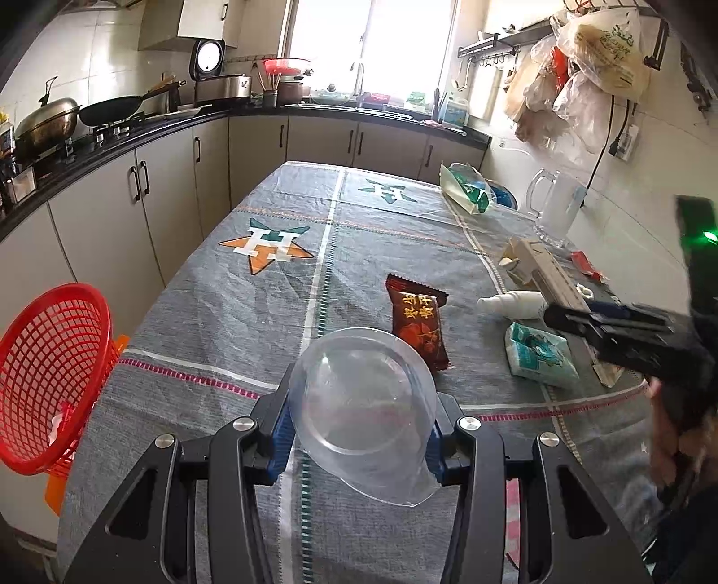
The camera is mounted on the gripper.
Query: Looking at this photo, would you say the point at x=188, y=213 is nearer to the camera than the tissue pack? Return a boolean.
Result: False
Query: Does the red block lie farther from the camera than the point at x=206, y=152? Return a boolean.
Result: I don't see any red block in this image.
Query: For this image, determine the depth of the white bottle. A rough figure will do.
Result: Judging by eye, the white bottle is 10 inches from the camera.
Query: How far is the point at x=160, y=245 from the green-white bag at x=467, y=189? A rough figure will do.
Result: A string stretched from the point at x=160, y=245 to the green-white bag at x=467, y=189 would measure 43 inches.
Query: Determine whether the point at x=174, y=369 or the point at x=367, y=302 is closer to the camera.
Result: In the comparison between the point at x=174, y=369 and the point at x=367, y=302, the closer to the camera is the point at x=174, y=369.
